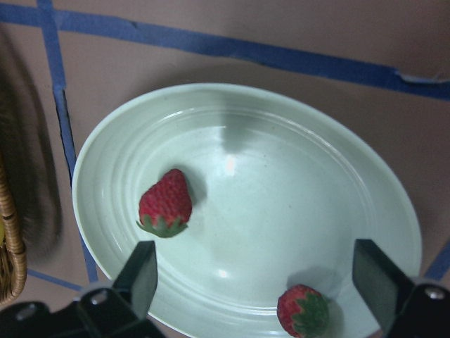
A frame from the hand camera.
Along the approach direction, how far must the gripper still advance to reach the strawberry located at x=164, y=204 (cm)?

About 2.2 centimetres along the axis.

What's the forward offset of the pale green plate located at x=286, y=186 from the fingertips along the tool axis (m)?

Looks like 0.027 metres.

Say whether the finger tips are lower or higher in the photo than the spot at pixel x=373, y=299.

The finger tips are higher in the photo.

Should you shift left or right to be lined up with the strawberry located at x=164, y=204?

Looks like left.

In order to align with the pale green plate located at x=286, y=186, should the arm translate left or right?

Easy: right.

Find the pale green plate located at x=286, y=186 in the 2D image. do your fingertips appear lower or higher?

The fingertips are lower in the 2D image.

